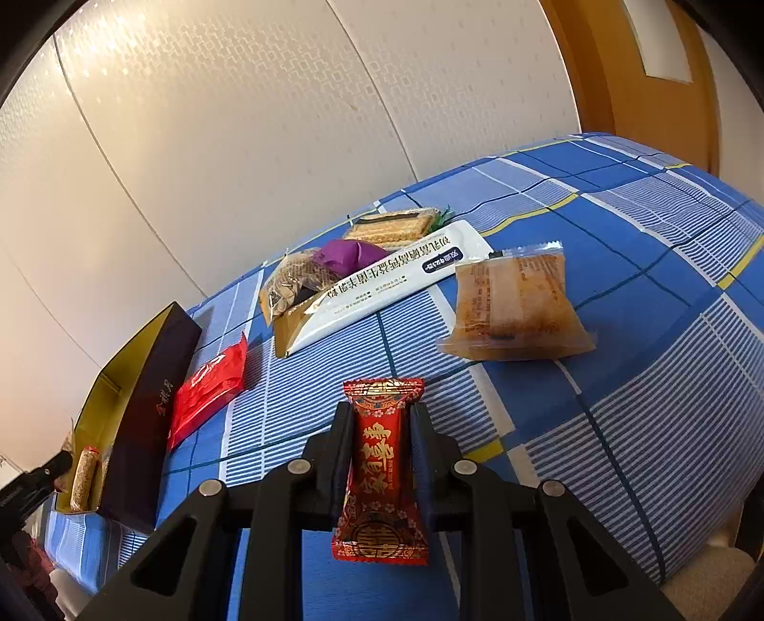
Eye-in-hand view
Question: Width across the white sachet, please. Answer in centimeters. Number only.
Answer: 3.1

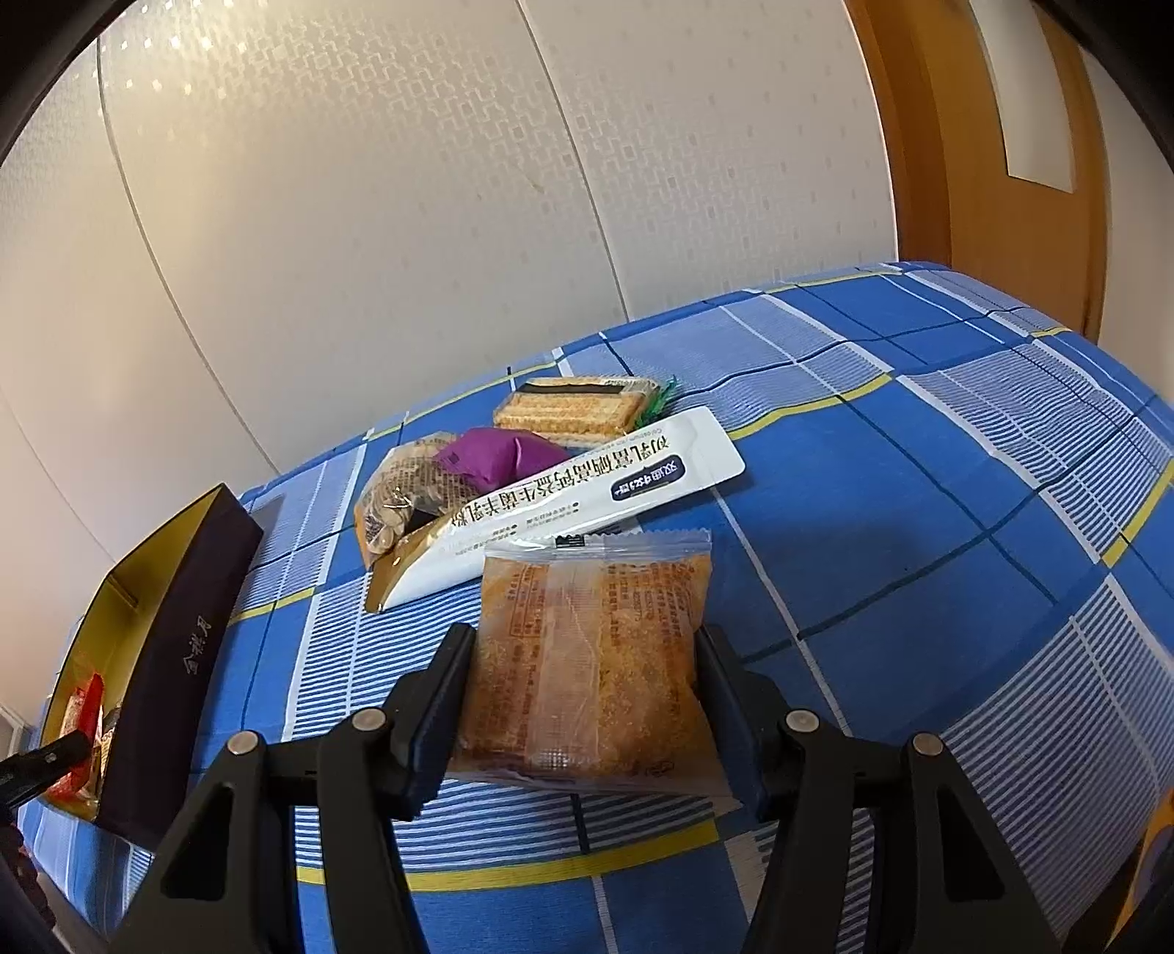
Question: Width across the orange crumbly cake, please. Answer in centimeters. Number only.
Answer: 5.4

